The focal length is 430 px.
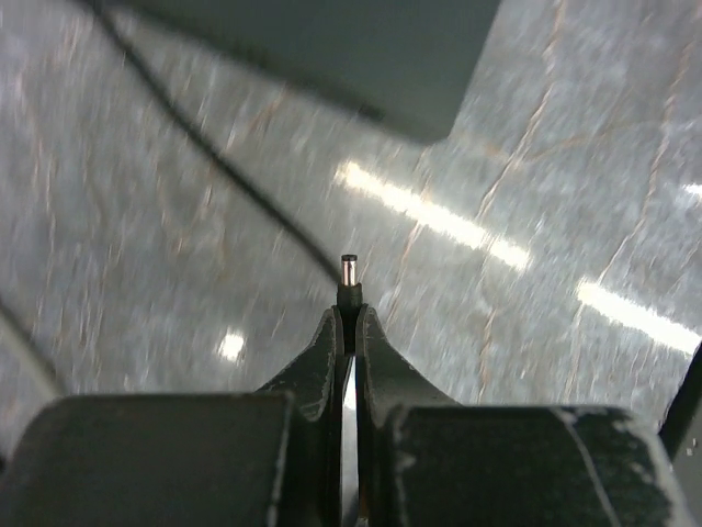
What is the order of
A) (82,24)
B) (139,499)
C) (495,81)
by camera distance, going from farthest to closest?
(495,81) > (82,24) > (139,499)

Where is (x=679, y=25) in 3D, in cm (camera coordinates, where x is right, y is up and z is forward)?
(15.1, 11.2, 20.0)

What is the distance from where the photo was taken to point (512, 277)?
198mm

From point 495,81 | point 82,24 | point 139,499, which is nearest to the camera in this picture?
point 139,499

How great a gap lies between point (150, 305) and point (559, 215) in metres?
0.183

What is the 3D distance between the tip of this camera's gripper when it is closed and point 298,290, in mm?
40

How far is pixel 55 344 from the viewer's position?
0.547 feet

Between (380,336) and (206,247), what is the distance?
92 millimetres

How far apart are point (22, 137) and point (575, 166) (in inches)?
8.99

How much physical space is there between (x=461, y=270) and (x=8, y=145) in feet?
0.607

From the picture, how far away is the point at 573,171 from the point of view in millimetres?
198

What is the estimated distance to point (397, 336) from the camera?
0.191 metres

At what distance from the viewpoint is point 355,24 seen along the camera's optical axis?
170 mm

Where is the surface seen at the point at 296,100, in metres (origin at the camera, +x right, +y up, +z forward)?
(-0.024, 0.066, 0.173)

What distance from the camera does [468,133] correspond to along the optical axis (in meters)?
0.187

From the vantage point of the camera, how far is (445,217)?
0.621 ft

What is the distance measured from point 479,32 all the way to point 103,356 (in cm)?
20.4

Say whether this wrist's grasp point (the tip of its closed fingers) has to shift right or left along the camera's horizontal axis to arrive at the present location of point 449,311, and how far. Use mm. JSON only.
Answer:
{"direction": "right", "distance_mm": 43}

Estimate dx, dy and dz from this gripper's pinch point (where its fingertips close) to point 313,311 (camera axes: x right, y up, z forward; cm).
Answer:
(-1.7, -0.1, 3.4)

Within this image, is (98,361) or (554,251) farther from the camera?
(554,251)

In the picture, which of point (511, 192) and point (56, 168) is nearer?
point (56, 168)

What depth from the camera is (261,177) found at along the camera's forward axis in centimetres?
17.4

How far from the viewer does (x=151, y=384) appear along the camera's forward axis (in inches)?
6.88

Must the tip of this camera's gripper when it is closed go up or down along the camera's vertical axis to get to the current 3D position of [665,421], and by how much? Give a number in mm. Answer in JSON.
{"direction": "down", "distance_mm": 63}

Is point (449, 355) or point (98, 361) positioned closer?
point (98, 361)

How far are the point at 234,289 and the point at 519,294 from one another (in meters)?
0.128

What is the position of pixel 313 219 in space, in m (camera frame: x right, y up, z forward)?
(-0.018, 0.019, 0.179)
